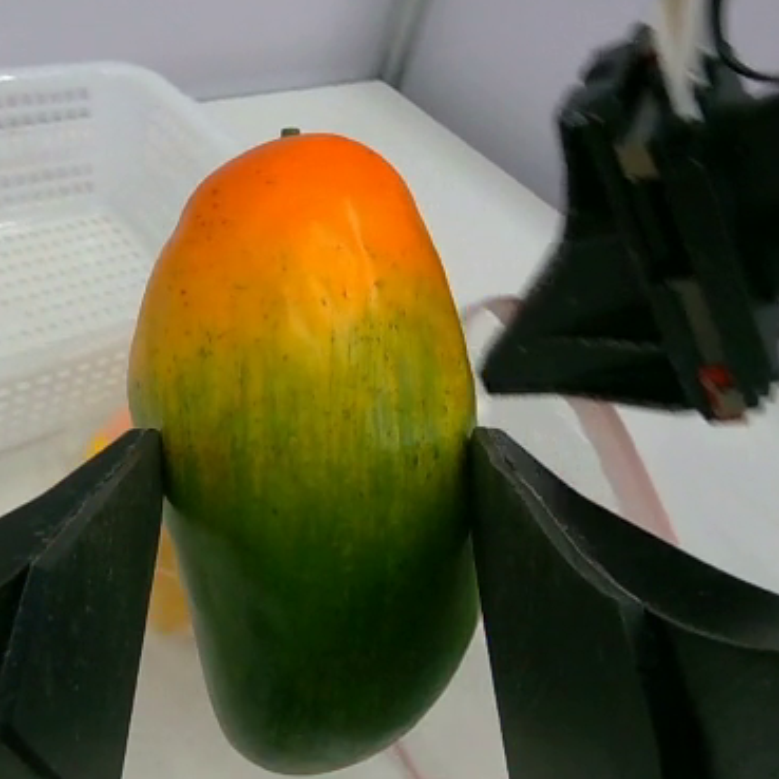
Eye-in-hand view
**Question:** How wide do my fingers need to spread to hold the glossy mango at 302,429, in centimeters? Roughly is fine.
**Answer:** 6 centimeters.

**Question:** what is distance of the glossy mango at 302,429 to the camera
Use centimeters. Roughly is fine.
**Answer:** 13 centimeters.

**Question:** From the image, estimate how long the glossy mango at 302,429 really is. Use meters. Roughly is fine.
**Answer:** 0.11 meters.

